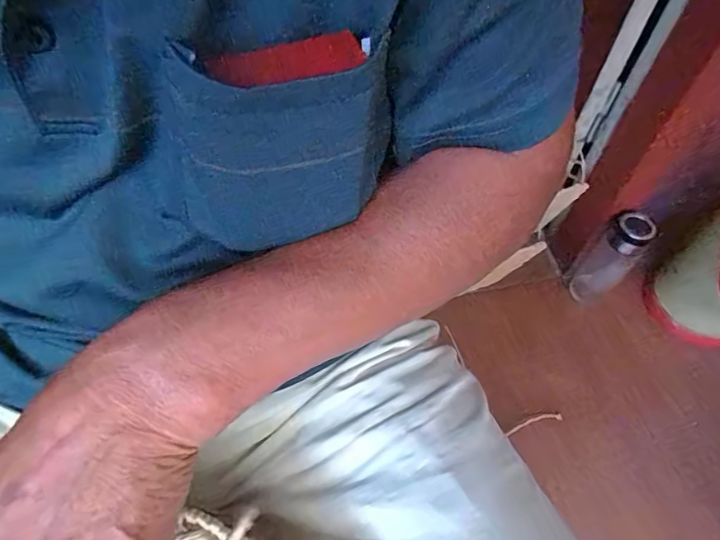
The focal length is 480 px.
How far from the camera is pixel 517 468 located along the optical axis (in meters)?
0.312

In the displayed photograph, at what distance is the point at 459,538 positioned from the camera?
267 mm

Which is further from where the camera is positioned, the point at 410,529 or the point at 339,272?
the point at 410,529

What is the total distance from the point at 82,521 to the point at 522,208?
24.6cm

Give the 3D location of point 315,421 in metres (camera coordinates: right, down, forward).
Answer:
(-0.031, 0.105, 0.334)

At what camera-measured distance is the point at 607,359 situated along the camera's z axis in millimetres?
855

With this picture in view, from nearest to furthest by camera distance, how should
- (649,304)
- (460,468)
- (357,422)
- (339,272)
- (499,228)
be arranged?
(339,272) → (499,228) → (460,468) → (357,422) → (649,304)

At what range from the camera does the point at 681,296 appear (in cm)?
80.6

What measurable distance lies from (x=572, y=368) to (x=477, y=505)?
2.168 ft

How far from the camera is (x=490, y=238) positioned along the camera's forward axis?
0.838 ft

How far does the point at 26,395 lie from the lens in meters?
0.302

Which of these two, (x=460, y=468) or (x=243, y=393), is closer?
(x=243, y=393)

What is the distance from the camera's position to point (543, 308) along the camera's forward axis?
2.984 feet

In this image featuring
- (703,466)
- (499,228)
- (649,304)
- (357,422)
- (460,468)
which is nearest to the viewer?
(499,228)

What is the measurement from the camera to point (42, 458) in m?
0.186

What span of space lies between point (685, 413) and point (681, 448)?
0.058 m

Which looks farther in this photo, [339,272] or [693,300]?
[693,300]

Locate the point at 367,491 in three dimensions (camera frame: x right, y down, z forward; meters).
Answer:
(0.005, 0.139, 0.301)

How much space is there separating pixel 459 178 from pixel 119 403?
0.189 m

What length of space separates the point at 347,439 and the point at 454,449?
7.1 cm

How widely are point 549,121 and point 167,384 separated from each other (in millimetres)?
216

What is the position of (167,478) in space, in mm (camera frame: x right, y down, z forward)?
(-81, 87, 200)

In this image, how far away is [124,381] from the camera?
0.638 feet
